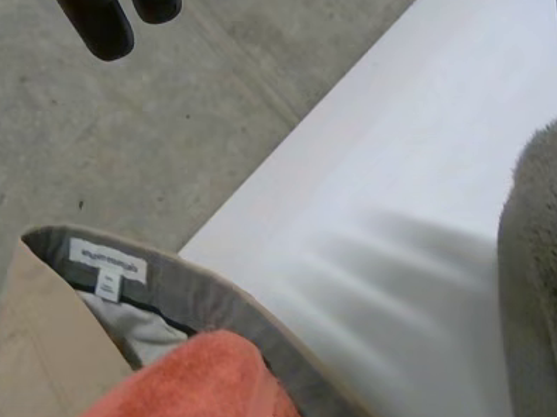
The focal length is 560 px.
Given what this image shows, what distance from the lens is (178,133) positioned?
1.816 feet

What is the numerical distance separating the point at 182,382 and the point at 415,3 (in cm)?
49.4

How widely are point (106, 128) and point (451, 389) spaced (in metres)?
0.430

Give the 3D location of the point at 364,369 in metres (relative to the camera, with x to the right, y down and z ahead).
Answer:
(0.036, 0.066, 0.228)

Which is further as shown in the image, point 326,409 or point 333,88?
point 333,88

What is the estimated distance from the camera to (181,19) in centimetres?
53.8

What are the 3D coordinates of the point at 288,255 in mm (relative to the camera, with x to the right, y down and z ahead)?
(7, 30, 354)

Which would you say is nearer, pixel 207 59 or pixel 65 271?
pixel 65 271

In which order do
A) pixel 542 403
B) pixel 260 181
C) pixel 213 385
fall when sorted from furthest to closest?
pixel 260 181
pixel 213 385
pixel 542 403

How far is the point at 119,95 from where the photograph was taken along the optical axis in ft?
1.740

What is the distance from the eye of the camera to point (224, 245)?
1.523ft

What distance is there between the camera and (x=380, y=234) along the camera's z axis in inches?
11.44

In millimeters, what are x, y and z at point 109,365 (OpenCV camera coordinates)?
(-96, 89, 327)

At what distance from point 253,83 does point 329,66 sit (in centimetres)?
8.9

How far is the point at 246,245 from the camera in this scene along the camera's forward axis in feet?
1.396

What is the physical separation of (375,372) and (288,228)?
0.578 feet

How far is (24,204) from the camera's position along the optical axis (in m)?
0.519

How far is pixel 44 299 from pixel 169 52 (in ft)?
0.904

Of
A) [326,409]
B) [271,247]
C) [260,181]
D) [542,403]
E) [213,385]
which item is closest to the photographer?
[542,403]

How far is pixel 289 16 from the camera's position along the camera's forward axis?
0.572 meters

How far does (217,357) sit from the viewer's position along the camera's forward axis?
0.286 m

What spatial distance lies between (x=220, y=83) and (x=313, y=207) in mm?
233
